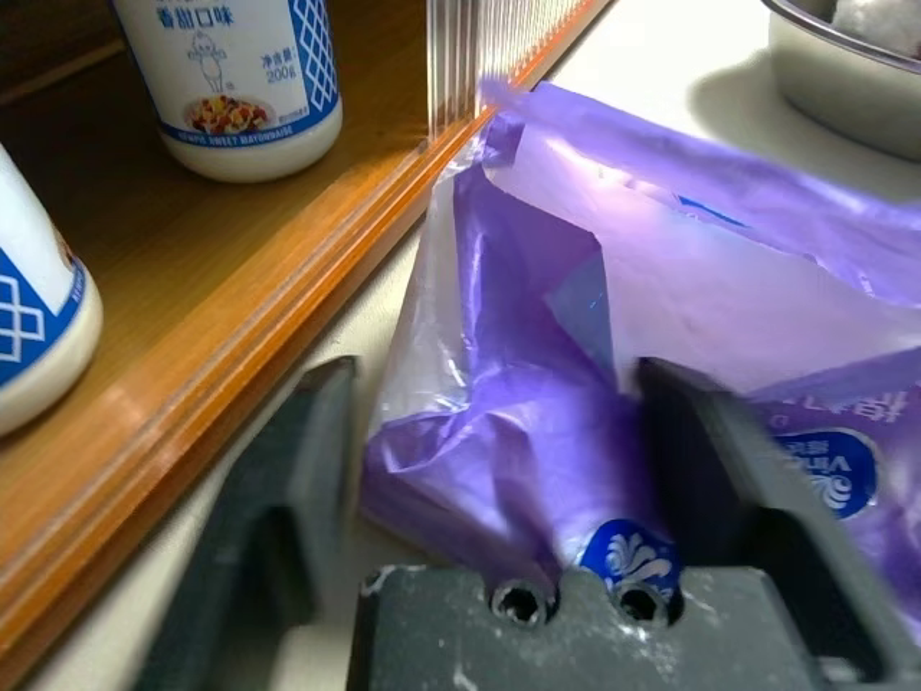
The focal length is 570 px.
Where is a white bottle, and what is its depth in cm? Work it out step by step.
Location: (238, 72)
Opposite edges: (148, 91), (337, 91)
Span in pixels = 337 - 148 = 189 px
True span ≈ 5.3 cm
Distance from the camera = focal length × true span / span in pixels = 570 × 5.3 / 189 = 16.0 cm
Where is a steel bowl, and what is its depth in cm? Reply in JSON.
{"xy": [858, 87], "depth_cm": 21.3}
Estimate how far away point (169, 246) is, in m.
0.159
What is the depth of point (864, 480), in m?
0.096
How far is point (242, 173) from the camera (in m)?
0.172
